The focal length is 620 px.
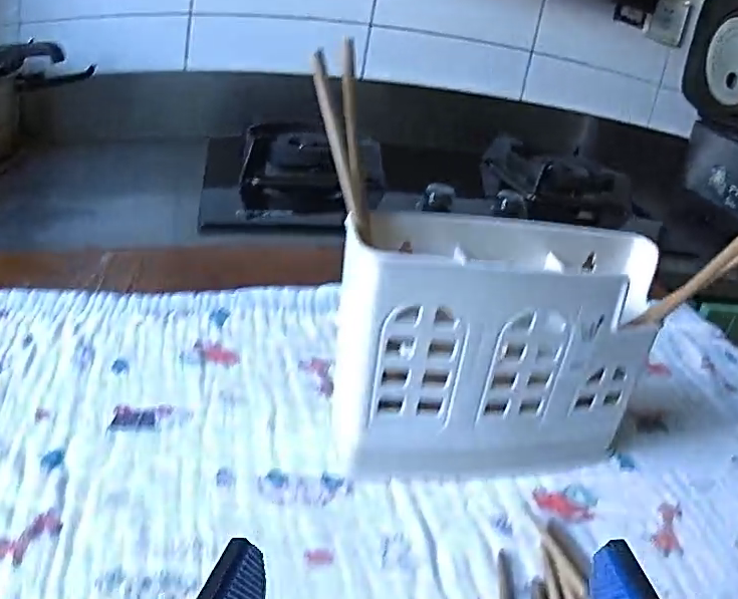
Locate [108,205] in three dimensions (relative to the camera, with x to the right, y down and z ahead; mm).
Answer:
(-340, -131, 758)

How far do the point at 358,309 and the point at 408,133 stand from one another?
0.926 meters

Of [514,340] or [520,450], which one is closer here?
[514,340]

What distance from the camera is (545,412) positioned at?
0.359 m

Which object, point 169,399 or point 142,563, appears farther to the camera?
point 169,399

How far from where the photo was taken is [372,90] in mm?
1128

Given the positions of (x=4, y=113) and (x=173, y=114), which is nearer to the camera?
(x=4, y=113)

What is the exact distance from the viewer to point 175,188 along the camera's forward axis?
836 mm

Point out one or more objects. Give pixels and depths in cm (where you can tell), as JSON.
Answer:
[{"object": "gas stove", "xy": [423, 177]}, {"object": "rice cooker", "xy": [734, 146], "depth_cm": 96.4}, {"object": "white printed cloth", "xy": [71, 528], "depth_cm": 29.6}, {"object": "table", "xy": [41, 272], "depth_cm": 55.8}, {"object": "white plastic utensil holder", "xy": [493, 357], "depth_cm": 33.1}]

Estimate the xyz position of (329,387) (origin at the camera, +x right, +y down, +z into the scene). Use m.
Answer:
(-0.028, 0.063, 0.440)

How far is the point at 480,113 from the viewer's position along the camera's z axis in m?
1.187

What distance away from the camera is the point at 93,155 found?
3.146ft

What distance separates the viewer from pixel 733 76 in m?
1.079

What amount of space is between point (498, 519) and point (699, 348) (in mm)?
359

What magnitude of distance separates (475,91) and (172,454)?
102.9 cm

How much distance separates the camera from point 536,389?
34.8 centimetres

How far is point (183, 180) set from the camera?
2.843ft

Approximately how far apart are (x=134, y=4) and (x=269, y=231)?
23.85 inches
